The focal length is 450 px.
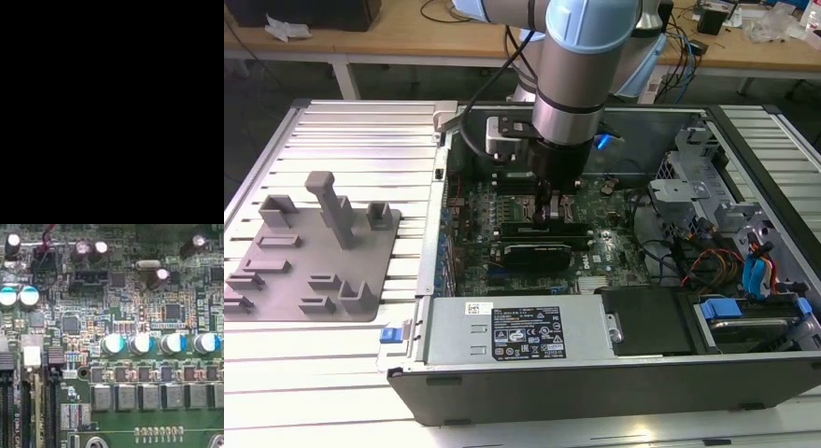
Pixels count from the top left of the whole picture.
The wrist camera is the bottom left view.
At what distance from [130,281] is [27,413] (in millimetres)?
74

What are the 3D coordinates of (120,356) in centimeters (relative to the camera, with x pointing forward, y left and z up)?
(20.3, -0.3, -0.9)

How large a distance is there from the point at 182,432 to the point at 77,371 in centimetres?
5.3

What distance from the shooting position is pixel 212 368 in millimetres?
212

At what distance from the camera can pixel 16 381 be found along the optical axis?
0.188 m

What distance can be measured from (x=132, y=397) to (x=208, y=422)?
1.47 inches

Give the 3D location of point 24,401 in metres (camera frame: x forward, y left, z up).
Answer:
(0.188, 0.037, -0.028)

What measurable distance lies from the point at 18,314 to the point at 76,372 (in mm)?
36

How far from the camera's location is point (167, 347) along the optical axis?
20.2cm

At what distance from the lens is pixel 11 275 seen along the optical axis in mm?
195

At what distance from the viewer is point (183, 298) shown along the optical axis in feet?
0.699

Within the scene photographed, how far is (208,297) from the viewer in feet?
0.709

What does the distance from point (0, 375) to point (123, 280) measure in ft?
0.230

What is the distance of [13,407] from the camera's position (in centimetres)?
18.7

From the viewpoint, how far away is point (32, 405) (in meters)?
0.189

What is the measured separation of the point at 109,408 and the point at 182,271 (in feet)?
0.229

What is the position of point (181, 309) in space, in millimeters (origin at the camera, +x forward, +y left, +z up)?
(212, -29, 11)

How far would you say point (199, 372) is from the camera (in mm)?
211
